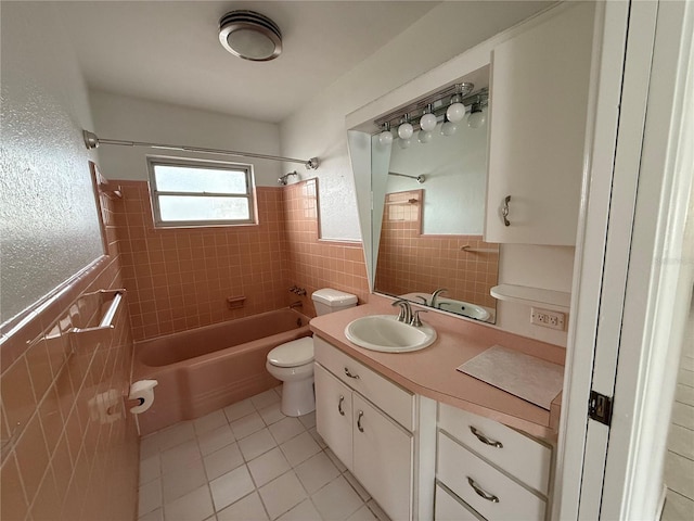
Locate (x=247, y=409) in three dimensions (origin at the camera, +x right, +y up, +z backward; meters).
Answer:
(-0.81, -1.21, -2.18)

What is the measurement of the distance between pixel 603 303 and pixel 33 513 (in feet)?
3.77

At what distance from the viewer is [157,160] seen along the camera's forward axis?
8.16 ft

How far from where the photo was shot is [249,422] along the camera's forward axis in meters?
2.04

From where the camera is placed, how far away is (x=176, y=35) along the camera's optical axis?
4.99 feet

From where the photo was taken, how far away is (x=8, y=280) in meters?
0.46

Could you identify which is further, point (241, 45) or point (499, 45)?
point (241, 45)

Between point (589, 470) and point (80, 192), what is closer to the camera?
point (589, 470)

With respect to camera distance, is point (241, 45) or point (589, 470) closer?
point (589, 470)

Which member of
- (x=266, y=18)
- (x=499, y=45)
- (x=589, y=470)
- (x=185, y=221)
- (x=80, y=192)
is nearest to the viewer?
(x=589, y=470)

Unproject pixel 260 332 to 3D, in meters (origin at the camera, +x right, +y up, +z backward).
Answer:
(-0.98, -0.82, -3.04)

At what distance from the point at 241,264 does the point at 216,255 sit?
26cm

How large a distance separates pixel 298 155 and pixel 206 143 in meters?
0.88

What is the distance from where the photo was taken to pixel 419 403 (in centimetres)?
106

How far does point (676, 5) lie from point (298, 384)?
2386 millimetres

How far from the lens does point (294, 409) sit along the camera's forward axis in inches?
82.7

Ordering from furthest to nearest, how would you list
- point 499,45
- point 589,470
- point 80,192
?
point 80,192, point 499,45, point 589,470

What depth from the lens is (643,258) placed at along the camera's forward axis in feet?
1.79

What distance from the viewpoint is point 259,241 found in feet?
9.86

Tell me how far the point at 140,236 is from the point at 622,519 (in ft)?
10.5

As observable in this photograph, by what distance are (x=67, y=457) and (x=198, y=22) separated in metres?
1.89

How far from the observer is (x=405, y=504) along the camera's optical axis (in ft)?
3.83

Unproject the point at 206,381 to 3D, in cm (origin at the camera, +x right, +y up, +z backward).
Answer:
(-111, -96, -213)
